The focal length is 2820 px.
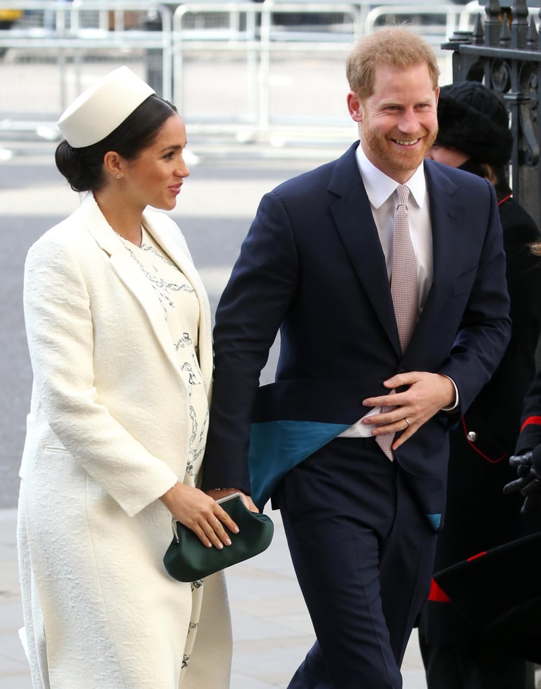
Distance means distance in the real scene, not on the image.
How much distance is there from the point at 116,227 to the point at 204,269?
14566 mm

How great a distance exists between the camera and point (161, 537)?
6.23 meters

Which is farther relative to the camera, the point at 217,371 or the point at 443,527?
the point at 443,527

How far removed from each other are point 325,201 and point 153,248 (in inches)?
17.6

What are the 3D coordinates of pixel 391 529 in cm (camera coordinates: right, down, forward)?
(29, 44, 664)

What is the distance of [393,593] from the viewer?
677cm

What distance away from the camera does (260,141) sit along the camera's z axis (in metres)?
37.0

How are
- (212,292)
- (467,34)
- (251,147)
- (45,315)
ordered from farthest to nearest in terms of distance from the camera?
(251,147), (212,292), (467,34), (45,315)

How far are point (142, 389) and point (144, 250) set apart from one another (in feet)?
1.39

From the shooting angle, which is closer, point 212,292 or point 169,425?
point 169,425

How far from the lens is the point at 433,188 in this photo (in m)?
6.79

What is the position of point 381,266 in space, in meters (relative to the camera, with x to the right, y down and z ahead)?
(0.26, -0.18, 6.55)

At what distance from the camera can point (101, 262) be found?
6066 millimetres

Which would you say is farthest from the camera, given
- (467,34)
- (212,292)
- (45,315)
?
(212,292)

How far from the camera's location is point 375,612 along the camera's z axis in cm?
641

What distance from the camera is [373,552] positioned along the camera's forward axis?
655cm

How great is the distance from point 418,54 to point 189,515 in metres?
1.18

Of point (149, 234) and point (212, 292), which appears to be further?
point (212, 292)

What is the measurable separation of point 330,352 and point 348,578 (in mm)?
557

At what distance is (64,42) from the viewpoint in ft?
115

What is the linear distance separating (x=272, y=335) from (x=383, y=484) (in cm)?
44

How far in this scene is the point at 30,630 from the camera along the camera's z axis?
6434mm

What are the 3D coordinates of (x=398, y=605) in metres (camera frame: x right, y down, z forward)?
(0.31, 0.63, 6.80)
